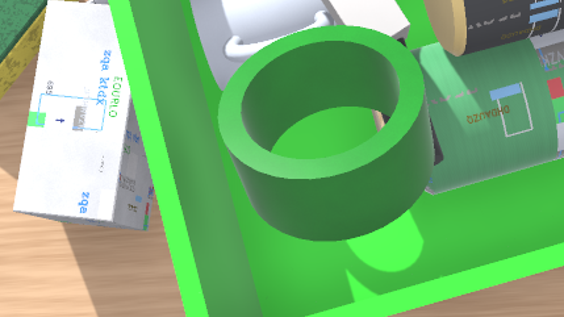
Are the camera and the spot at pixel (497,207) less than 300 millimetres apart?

No.

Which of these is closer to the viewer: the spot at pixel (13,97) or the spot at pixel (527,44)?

The spot at pixel (527,44).

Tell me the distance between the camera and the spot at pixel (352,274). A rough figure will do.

561 millimetres.

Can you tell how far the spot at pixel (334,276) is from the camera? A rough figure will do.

563 millimetres.

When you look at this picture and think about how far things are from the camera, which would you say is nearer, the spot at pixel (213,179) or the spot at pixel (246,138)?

The spot at pixel (246,138).

